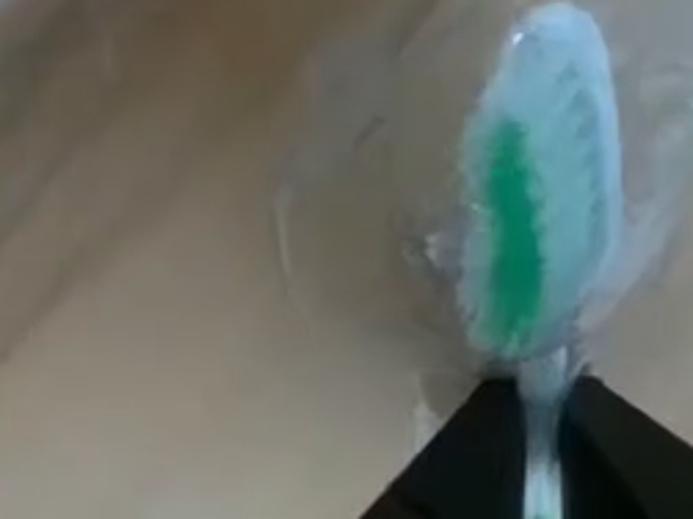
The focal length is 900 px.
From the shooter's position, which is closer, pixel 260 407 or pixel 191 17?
pixel 191 17

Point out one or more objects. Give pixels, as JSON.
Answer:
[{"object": "green toothbrush", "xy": [531, 219]}]

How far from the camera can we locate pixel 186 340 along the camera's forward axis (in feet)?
0.30

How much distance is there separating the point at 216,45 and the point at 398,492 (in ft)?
0.13

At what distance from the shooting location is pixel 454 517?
0.228 ft

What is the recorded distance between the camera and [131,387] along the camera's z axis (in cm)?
9.5

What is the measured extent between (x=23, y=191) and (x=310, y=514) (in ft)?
0.16

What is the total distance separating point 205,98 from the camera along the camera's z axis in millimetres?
79

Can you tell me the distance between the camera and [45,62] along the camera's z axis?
7.8 centimetres

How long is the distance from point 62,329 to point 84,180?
0.055 ft

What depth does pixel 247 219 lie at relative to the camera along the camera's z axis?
3.36 inches

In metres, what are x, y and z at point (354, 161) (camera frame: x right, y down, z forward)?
(0.001, -0.009, 0.083)

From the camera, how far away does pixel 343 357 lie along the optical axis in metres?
0.10

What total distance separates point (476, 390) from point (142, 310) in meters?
0.04

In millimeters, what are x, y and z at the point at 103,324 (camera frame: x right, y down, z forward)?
(-23, 6, 91)

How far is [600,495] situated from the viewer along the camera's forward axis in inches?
3.16
